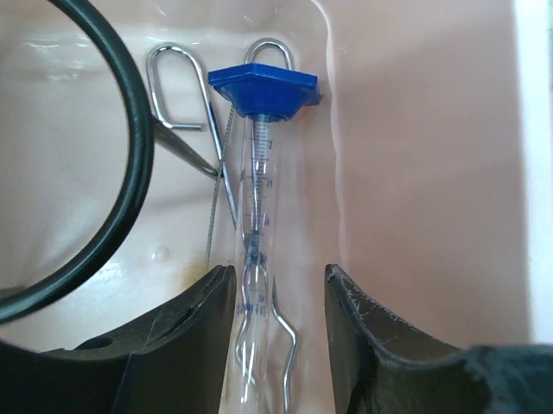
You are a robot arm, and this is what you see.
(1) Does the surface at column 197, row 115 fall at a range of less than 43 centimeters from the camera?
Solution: Yep.
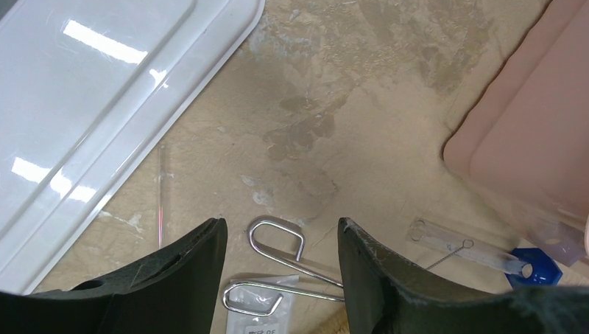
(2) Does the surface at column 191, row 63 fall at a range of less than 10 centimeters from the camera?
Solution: Nope.
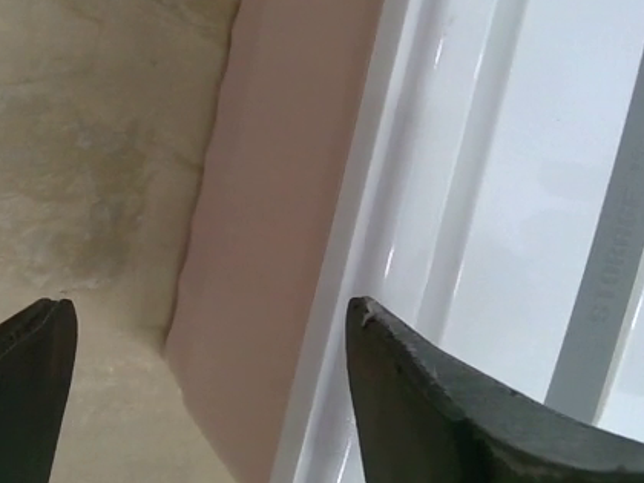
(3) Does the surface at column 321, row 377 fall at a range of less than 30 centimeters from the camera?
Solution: Yep.
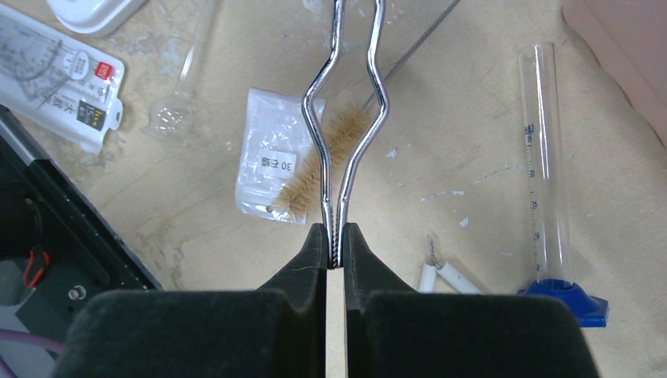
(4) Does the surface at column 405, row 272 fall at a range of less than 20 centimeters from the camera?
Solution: Nope.
